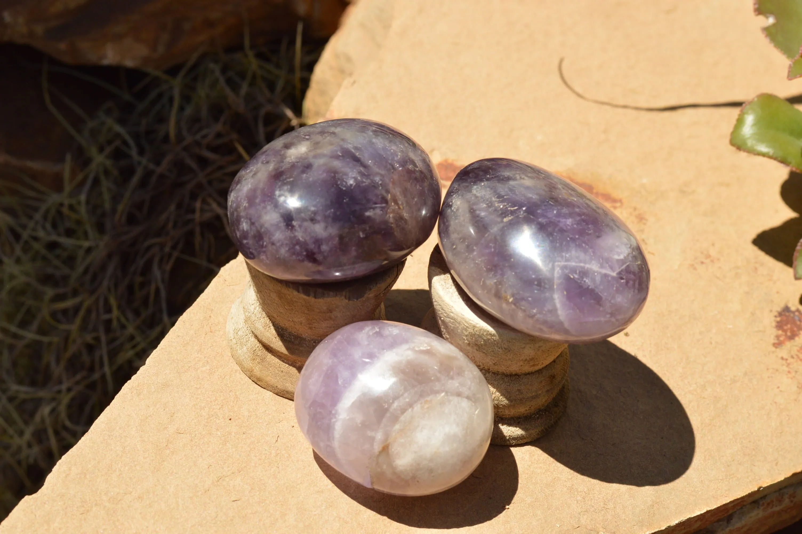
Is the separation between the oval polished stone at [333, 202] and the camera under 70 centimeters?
Yes.
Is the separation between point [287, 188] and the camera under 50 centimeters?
Yes.
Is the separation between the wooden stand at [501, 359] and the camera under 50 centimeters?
Yes.
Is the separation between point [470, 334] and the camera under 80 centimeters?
Yes.
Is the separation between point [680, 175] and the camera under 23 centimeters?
No.
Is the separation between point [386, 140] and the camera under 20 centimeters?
No.
